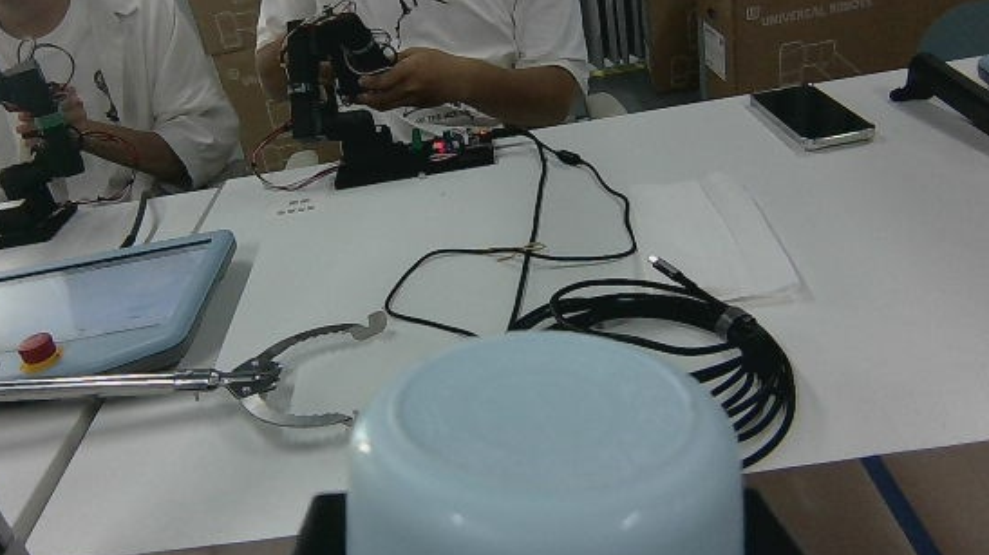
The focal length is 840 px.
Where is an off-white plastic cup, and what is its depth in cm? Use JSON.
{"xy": [546, 485], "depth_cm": 10.6}
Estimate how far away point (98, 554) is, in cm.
56.9
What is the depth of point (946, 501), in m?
0.405
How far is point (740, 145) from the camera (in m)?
0.941
